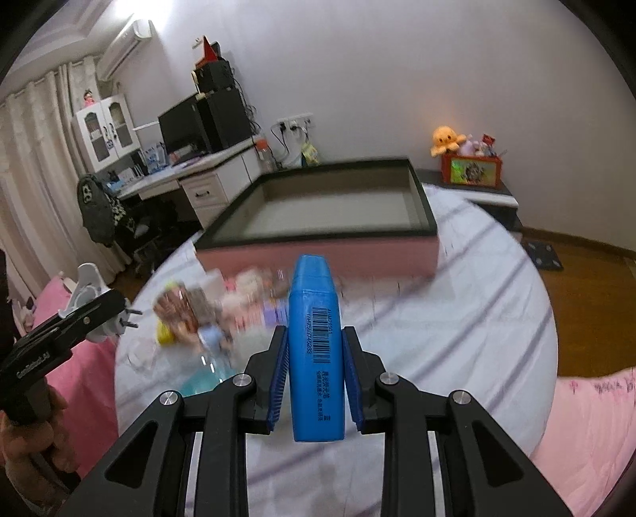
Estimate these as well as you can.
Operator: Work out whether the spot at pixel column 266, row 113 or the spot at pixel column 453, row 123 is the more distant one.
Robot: the spot at pixel column 266, row 113
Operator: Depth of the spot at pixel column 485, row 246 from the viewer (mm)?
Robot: roughly 243 millimetres
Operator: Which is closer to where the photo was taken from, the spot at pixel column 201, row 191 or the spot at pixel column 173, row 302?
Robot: the spot at pixel column 173, row 302
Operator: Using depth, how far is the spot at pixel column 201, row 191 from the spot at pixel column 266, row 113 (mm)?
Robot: roughly 663 millimetres
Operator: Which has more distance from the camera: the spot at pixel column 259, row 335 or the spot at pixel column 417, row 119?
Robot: the spot at pixel column 417, row 119
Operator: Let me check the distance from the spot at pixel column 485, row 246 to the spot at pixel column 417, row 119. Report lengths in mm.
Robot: roughly 1211 millimetres
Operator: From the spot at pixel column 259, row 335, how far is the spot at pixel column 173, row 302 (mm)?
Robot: roughly 114 millimetres
